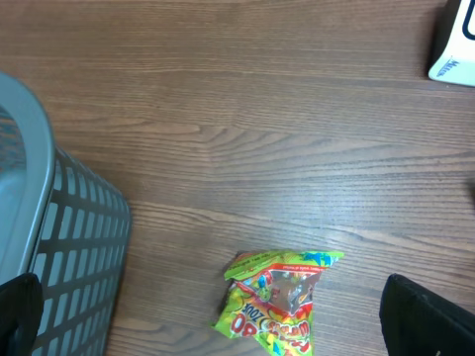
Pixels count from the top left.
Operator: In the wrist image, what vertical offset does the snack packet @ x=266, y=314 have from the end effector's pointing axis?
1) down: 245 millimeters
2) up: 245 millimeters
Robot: 1
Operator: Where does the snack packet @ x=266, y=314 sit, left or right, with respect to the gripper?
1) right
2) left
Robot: 1
